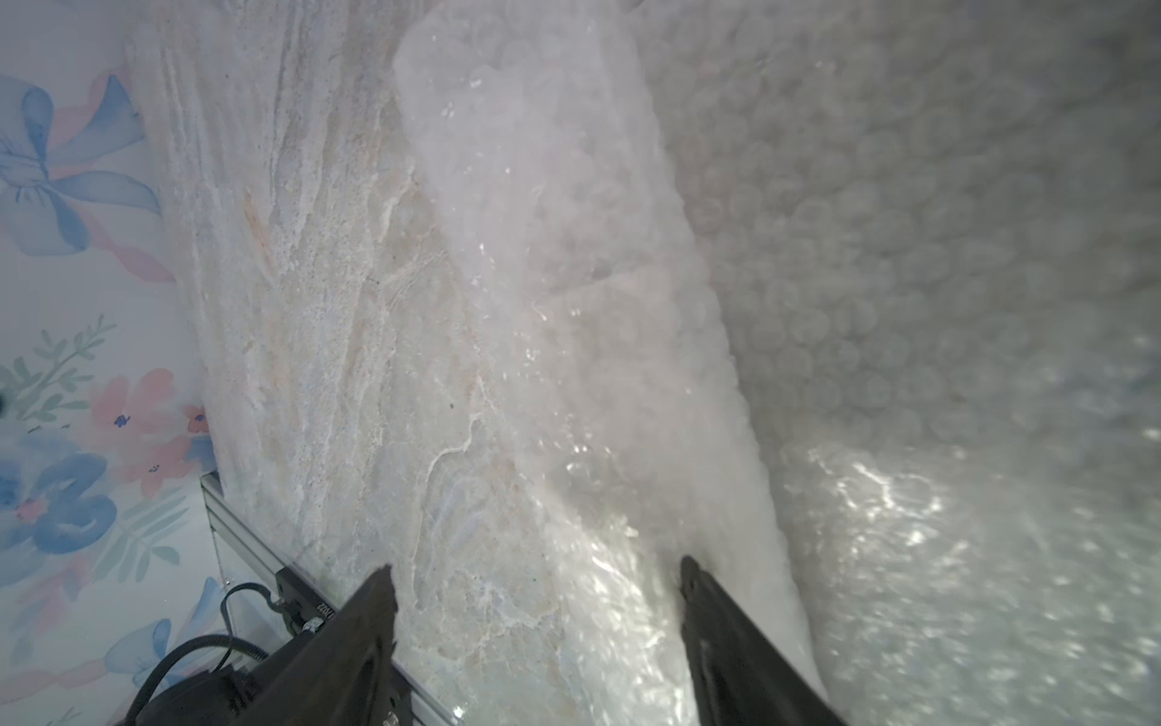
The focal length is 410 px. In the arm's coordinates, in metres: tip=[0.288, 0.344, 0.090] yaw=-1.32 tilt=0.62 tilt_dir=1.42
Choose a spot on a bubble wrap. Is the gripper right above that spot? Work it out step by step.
Bubble wrap: pixel (917, 152)
Going straight down, the gripper lands at: (669, 462)
Offset right in the image ≈ 0.058 m
Offset up in the image ≈ 0.096 m
Image right, in the arm's axes = (cos(yaw), sin(yaw)) = (cos(-1.32), sin(-1.32)) = (0.248, -0.969)
Image up, in the arm's axes = (-sin(yaw), cos(yaw)) = (0.969, 0.248)
Move = offset right × image right + offset up × image up = 0.058 × (0.248, -0.969) + 0.096 × (0.969, 0.248) = (0.107, -0.032) m
New position = tip + move = (0.288, 0.344) + (0.107, -0.032) = (0.395, 0.312) m
Length of the move = √(0.107² + (-0.032)²) = 0.112 m
Lined up (within 0.02 m)? 0.112 ≥ 0.02, so no
